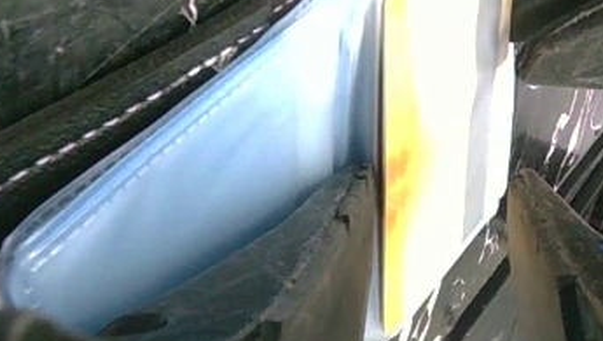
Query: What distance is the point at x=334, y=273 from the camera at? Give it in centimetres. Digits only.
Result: 9.5
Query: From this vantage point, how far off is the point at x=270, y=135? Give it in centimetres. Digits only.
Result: 11.8
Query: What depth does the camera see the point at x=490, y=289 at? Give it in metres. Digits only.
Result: 0.347
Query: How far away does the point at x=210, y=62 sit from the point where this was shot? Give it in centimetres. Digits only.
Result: 10.4
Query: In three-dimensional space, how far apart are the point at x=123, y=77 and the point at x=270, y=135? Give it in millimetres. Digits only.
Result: 29
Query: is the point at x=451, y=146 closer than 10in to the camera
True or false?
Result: true
